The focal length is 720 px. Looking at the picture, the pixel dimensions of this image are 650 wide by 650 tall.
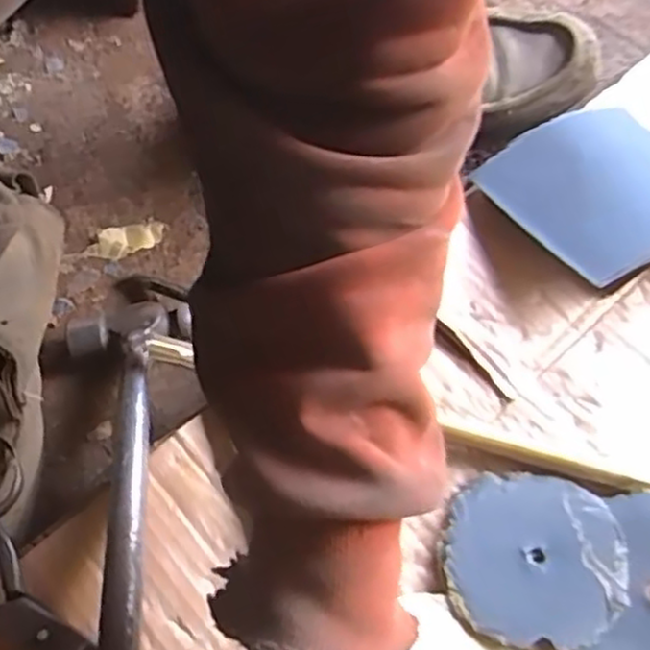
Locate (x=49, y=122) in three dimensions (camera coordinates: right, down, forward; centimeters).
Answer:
(-23.3, -17.1, 58.7)

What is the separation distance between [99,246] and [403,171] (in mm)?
358

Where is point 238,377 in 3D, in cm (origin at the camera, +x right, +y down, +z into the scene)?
(-3.2, 1.8, 25.7)

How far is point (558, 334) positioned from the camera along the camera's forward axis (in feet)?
1.554

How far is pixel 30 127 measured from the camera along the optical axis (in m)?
0.584

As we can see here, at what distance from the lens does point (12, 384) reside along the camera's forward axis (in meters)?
0.415

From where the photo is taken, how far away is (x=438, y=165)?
24.3cm

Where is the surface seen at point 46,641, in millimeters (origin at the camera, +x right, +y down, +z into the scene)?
(-144, 161, 365)

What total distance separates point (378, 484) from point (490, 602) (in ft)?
0.604

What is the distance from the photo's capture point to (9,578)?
1.236 ft

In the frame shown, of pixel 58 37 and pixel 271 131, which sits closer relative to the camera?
pixel 271 131

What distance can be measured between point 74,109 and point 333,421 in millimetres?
462

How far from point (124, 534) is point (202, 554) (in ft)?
0.167

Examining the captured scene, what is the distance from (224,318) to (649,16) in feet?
1.928

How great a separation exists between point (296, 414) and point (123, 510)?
0.180 metres

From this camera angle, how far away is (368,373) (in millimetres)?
246

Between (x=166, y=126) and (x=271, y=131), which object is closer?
(x=271, y=131)

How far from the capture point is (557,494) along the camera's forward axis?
1.381 ft

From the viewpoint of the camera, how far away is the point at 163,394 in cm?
48.2

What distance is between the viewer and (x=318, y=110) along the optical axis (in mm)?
236
